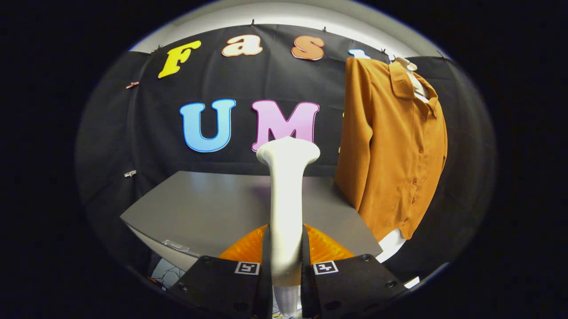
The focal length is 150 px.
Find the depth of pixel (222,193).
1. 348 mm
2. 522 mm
1. 348 mm
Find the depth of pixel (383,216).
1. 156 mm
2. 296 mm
2. 296 mm
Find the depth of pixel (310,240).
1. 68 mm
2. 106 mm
2. 106 mm
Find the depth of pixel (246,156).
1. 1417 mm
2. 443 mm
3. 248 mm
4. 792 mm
4. 792 mm
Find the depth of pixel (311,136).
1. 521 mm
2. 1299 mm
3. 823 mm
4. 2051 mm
3. 823 mm
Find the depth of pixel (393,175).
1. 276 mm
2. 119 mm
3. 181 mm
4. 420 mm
1. 276 mm
